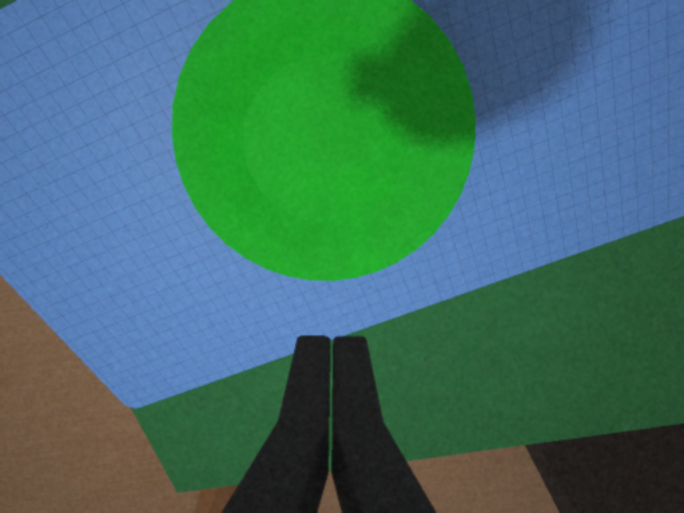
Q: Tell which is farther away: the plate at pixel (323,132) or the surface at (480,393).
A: the surface at (480,393)
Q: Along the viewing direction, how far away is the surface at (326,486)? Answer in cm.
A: about 176 cm
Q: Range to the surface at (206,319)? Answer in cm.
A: about 41 cm
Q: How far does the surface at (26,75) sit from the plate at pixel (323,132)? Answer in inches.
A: about 9 in
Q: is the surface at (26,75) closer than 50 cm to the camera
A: yep
